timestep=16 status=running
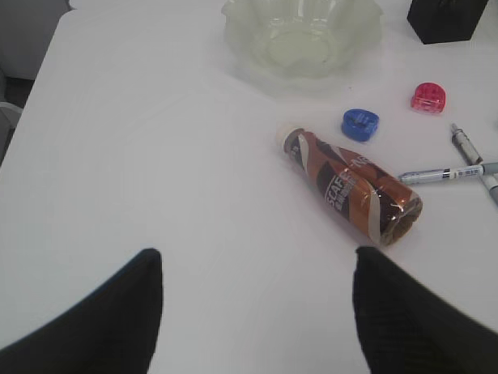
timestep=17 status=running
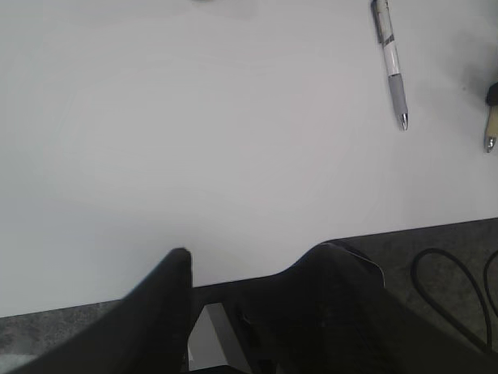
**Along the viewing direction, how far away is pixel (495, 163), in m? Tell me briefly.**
The range from the camera to pixel (495, 163) is 0.422 m.

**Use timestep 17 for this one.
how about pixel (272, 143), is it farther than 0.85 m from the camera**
No.

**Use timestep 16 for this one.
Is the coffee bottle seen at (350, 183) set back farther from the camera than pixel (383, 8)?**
No.

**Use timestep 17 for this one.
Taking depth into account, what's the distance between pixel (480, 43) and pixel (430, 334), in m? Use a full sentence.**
Pixel (430, 334) lies at a distance from pixel (480, 43) of about 0.443 m.

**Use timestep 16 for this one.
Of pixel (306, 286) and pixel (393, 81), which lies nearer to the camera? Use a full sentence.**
Between pixel (306, 286) and pixel (393, 81), the one that comes first in depth is pixel (306, 286).

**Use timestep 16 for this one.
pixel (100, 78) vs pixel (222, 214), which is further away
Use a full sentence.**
Between pixel (100, 78) and pixel (222, 214), the more distant from the lens is pixel (100, 78).

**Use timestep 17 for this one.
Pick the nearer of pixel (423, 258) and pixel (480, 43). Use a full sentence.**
Weighing pixel (423, 258) against pixel (480, 43) for camera distance, the nearer is pixel (480, 43).

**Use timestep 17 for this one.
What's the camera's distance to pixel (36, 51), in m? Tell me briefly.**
The z-distance from the camera to pixel (36, 51) is 0.323 m.

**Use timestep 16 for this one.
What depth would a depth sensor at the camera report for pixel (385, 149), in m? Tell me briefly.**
Along the camera's viewing axis, pixel (385, 149) is 0.458 m out.

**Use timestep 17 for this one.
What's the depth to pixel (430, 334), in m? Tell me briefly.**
The depth at pixel (430, 334) is 0.076 m.

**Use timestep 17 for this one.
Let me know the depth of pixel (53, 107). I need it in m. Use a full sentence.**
From where the picture was taken, pixel (53, 107) is about 0.324 m away.

